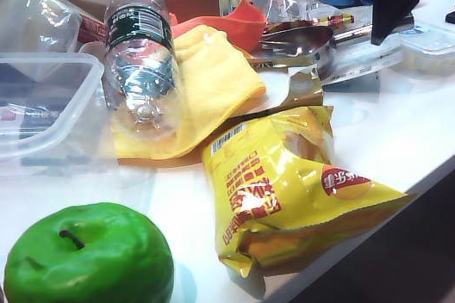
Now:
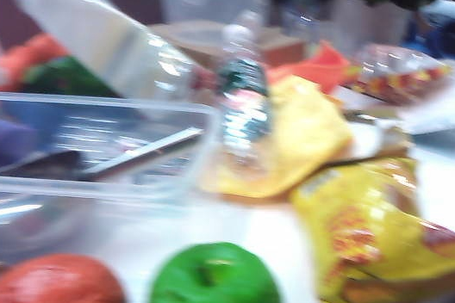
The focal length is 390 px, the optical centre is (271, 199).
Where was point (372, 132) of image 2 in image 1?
[284, 81]
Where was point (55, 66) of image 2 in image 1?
out of view
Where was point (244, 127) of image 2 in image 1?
[139, 80]
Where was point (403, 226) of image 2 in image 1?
[304, 173]
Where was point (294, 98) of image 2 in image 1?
[201, 49]
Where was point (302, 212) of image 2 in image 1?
[212, 170]
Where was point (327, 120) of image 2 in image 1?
[236, 70]
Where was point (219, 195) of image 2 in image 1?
[122, 160]
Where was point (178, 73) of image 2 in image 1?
[60, 24]
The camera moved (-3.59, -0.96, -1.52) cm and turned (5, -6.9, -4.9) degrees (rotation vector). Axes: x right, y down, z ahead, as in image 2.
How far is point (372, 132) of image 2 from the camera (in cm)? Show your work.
Match in image 1: (284, 81)
Lens distortion: small
Corrected for the turn = (284, 81) rotated by (-5, 6.9, 4.9) degrees = (339, 120)
Parallax in x = 339 - 372 = -33 px
Pixels from centre = 339 - 271 = 68 px
Depth = (focal length * move right - pixels from centre * move ahead) / parallax = (390 * (-3.59) - 68 * (-1.52)) / (-33) = (-1400.1 - (-103.36)) / (-33) = -1296.74 / (-33) = 39.3 cm
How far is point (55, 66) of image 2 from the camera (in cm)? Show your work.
Match in image 1: out of view, so can't triangulate
Estimated depth ~ 43.8 cm
